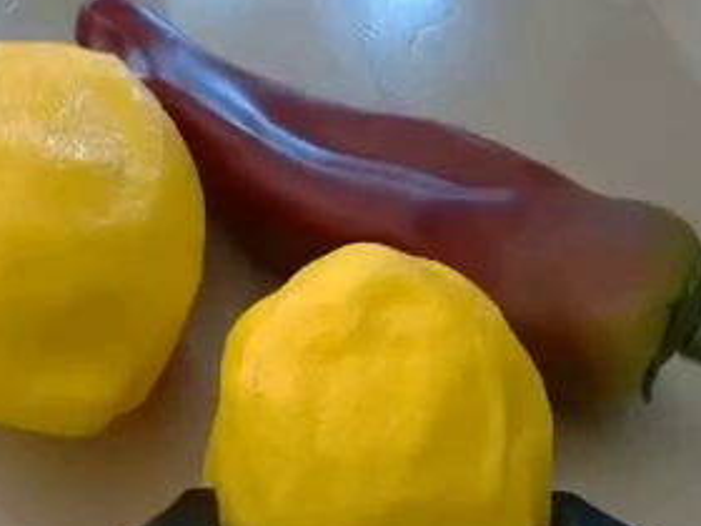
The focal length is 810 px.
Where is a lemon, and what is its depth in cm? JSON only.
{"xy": [36, 181], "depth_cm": 10.5}
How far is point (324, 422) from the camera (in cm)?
9.0
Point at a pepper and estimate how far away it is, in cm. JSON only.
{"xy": [331, 174], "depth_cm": 13.6}
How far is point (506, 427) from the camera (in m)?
0.092
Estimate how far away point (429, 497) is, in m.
0.088
